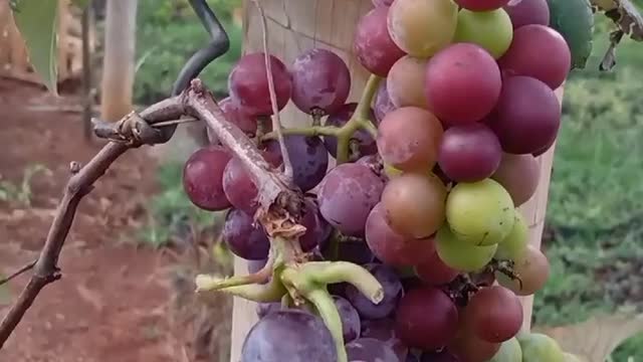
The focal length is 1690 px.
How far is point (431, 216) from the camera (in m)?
0.480
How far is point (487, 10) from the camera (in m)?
0.474
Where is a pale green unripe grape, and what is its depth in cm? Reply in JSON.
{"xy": [480, 212], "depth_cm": 47.0}
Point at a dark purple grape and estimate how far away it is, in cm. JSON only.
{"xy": [525, 116], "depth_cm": 48.1}
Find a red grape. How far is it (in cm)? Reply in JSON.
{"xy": [462, 83], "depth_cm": 46.7}
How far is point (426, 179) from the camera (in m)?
0.481
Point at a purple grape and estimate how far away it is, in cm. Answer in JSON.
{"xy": [349, 197], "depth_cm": 51.1}
